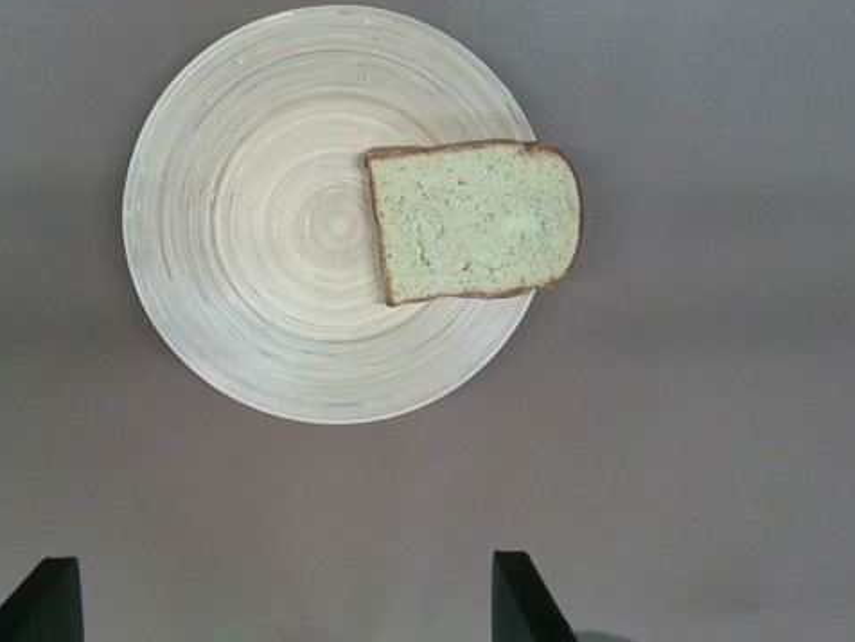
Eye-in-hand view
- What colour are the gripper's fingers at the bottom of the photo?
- The gripper's fingers are black.
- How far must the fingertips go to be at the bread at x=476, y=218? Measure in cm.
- 36.3 cm.
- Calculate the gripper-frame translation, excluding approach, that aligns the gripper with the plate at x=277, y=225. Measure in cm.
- 3.3 cm to the left, 8.9 cm up.
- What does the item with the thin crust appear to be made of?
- It appears to be made of bread.
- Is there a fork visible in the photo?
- No, there is no fork visible in the photo.
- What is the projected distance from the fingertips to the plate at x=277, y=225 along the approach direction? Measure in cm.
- 37.0 cm.
